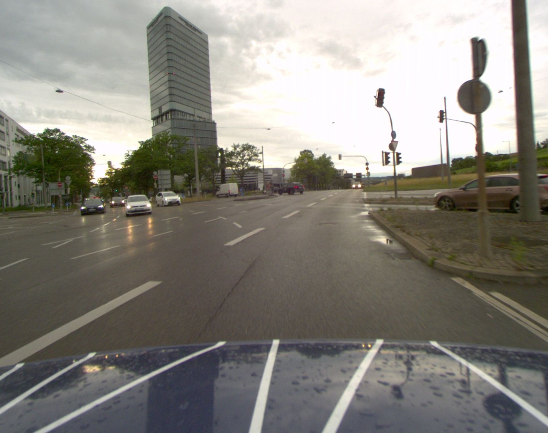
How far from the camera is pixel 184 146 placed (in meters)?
59.4

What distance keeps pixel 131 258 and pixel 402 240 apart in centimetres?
661

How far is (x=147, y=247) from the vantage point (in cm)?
903

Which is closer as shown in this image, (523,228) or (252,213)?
(523,228)

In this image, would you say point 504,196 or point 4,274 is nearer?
point 4,274

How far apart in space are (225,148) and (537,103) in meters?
66.6

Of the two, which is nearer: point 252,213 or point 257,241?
point 257,241

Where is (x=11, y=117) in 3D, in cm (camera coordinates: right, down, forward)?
(-6519, -2460, 7455)

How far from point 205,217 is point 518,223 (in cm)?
1303

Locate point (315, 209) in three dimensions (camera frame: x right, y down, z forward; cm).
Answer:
(226, -41, 1681)

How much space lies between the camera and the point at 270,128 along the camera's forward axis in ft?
147

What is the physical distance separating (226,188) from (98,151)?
2738cm

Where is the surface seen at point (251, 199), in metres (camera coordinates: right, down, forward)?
(-2.36, -1.83, 31.94)

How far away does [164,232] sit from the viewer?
11868 millimetres

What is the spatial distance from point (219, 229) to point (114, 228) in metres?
5.89

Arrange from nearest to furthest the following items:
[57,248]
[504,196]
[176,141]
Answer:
1. [57,248]
2. [504,196]
3. [176,141]

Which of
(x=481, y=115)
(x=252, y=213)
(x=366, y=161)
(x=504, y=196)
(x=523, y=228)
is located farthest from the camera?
(x=366, y=161)

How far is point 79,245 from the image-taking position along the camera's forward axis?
1009 centimetres

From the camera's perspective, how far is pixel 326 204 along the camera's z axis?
19.5 metres

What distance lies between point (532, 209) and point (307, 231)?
594cm

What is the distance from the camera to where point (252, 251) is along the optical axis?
25.2ft

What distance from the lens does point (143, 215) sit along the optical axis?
838 inches

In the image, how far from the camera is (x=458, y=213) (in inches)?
428
